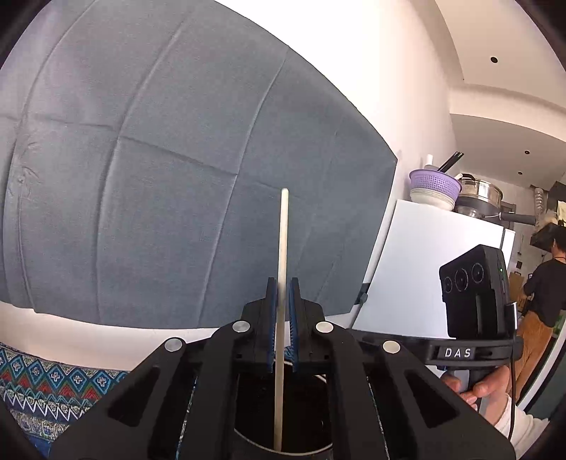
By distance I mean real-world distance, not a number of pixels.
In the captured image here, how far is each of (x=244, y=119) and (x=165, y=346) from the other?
35.6 centimetres

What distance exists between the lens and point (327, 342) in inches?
2.79

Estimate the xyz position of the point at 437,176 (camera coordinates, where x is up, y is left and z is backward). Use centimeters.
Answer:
(19.8, -56.5, -63.0)

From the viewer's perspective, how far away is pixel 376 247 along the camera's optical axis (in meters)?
0.768

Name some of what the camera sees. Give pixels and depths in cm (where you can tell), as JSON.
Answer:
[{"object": "white fridge", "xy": [424, 266], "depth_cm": 65.8}, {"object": "grey-blue cloth backdrop", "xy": [159, 195], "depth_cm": 28.0}, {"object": "round dark holder", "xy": [287, 418]}, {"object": "wooden chopstick", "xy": [280, 300]}]

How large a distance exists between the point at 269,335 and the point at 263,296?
40.2cm

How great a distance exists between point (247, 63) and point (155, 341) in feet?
1.745

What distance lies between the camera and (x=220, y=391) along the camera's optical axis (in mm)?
49

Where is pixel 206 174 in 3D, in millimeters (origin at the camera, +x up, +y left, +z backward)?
(88, 118, -318)

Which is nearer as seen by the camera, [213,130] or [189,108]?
[189,108]

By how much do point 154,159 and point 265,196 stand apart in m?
0.209

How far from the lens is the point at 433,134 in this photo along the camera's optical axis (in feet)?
3.177

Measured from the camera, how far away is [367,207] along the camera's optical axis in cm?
64.4

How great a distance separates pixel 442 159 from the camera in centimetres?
117.0

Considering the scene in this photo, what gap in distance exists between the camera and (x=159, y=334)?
32.6 centimetres

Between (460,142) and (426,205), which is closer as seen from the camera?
(426,205)

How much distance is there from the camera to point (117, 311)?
10.64 inches

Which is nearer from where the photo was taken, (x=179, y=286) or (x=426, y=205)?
(x=179, y=286)
